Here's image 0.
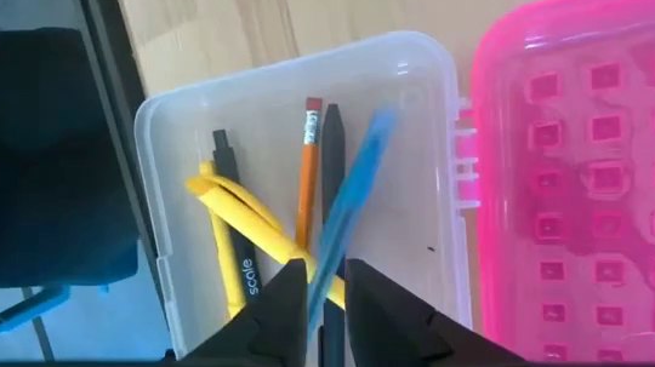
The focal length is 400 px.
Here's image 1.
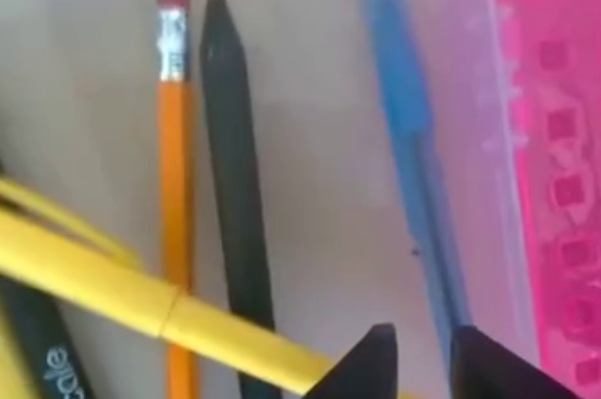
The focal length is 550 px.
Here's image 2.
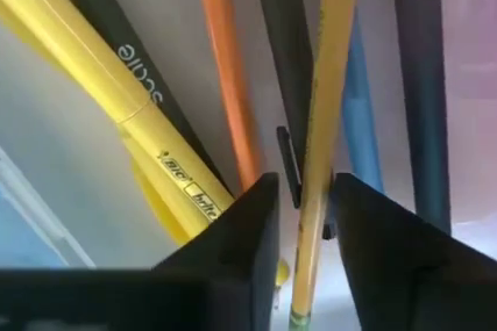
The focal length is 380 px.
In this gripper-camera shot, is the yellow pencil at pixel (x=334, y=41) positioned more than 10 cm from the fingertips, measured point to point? no
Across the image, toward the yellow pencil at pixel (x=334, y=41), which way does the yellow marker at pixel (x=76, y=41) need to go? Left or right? right
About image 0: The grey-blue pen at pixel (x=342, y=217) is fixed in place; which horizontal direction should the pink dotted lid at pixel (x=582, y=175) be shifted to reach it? left
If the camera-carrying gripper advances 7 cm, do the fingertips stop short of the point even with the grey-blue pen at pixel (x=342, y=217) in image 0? no
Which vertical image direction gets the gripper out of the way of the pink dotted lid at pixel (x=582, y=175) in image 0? down
